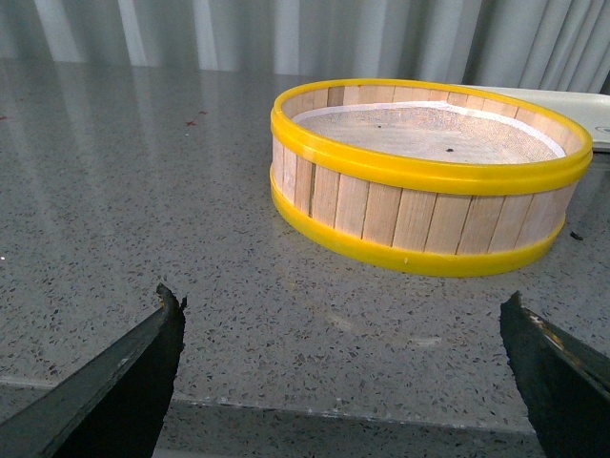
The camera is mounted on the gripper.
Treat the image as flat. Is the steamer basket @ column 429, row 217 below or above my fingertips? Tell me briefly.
The steamer basket @ column 429, row 217 appears above the fingertips in the image.
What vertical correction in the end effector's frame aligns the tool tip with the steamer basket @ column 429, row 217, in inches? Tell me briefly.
It's 0.9 in down in the gripper's frame.
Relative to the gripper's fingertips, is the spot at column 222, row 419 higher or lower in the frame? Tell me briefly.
In the frame, the spot at column 222, row 419 appears lower than the gripper's fingertips.
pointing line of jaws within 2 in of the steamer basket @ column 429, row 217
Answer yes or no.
no
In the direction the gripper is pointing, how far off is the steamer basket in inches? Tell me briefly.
The steamer basket: 4.0 in.
